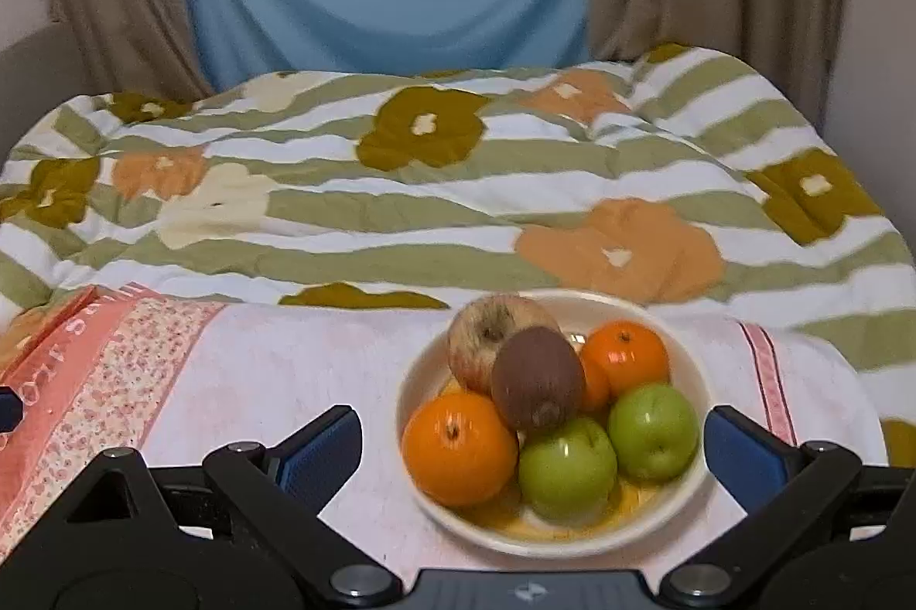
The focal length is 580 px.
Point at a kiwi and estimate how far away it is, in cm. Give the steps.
Position in the image: (539, 374)
Endpoints: (493, 401), (578, 358)
Size in pixels = √((578 − 493)² + (401 − 358)²) = 95 px
Real size ≈ 4.8 cm
Distance from the camera = focal length × real size ÷ size in pixels = 580 × 4.8 ÷ 95 = 29.3 cm
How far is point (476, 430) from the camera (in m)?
0.284
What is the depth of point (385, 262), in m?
0.795
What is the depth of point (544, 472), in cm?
28.9
